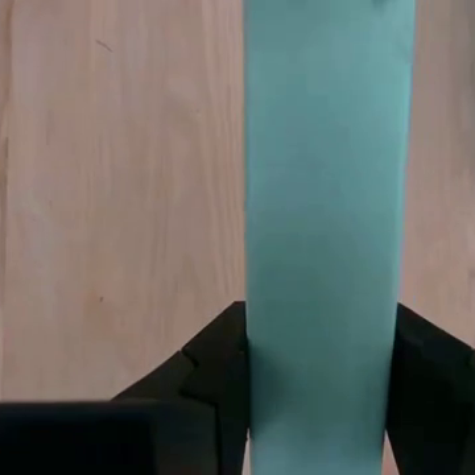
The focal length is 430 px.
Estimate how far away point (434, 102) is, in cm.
27.7
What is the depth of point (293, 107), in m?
0.070
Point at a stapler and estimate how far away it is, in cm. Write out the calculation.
Position in the image: (330, 224)
Endpoints: (246, 237), (401, 237)
Size in the image = 401 - 246 = 155 px
True size ≈ 2.7 cm
Depth = focal length * true size / size in the image = 430 * 2.7 / 155 = 7.5 cm
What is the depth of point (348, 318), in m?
0.077
